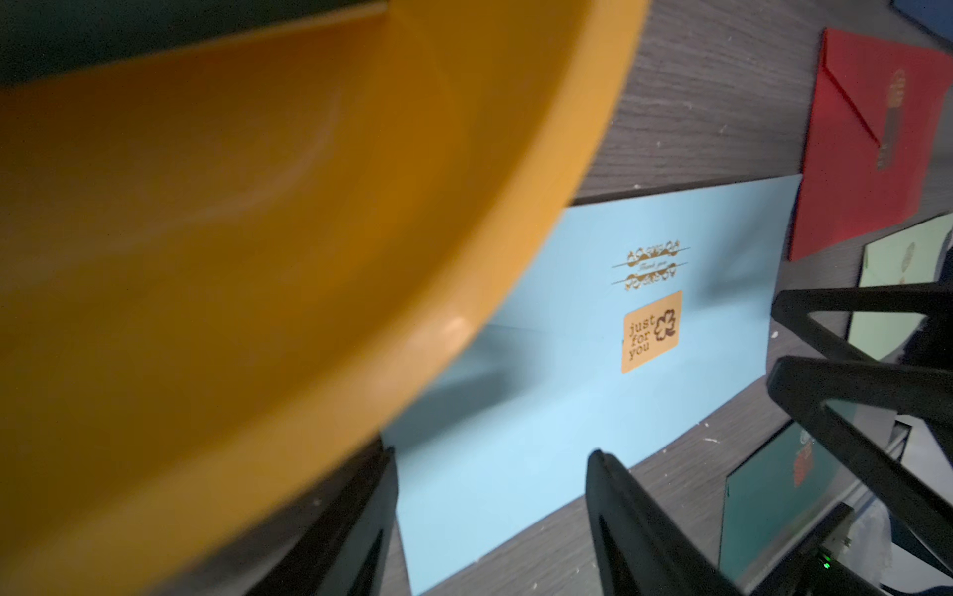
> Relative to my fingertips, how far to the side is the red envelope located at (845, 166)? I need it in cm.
right by 21.6
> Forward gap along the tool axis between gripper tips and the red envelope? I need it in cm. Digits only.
14.5
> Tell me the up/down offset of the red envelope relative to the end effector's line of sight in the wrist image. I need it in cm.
up by 5.9
